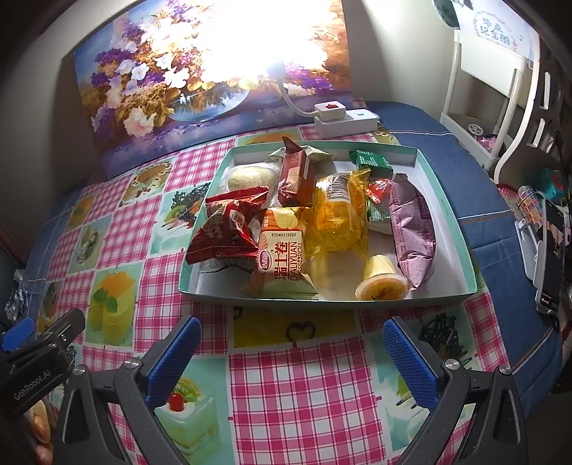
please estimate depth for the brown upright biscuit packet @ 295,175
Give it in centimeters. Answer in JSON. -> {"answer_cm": 22}
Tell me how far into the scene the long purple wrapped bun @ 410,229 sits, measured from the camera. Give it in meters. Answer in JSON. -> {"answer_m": 0.16}
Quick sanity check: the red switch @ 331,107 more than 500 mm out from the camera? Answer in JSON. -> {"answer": false}
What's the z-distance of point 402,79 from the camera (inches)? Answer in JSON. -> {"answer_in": 15}
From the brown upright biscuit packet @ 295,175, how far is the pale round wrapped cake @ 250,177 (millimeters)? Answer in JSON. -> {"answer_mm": 55}
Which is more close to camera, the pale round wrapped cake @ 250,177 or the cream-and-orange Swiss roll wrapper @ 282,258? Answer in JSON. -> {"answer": "cream-and-orange Swiss roll wrapper"}
